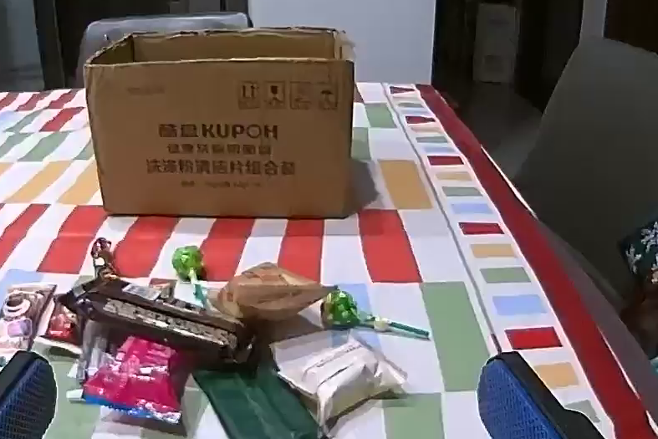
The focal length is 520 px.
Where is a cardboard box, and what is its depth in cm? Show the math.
Pixel: (216, 121)
Edge pixels: (90, 122), (351, 122)
Size in the image = 351 - 90 = 261 px
Physical size: about 23.0 cm
Distance from the camera = focal length * physical size / size in the image = 520 * 23.0 / 261 = 45.8 cm
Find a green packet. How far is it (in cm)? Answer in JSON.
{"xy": [271, 431], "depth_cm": 26.1}
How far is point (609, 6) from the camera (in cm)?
202.9
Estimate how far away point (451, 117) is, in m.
0.721
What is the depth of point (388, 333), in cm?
34.2
